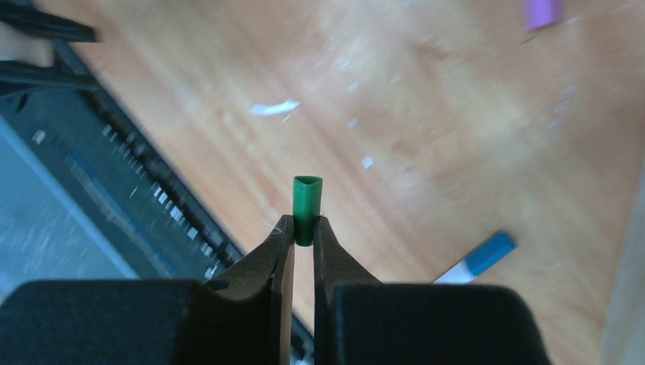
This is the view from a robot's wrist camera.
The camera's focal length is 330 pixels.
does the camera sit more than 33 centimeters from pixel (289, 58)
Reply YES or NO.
NO

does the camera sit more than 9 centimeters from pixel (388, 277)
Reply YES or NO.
YES

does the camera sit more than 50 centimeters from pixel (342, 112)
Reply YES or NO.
NO

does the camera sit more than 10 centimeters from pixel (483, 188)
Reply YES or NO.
YES

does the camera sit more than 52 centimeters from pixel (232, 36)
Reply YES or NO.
NO

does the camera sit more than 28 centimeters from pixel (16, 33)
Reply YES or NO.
NO

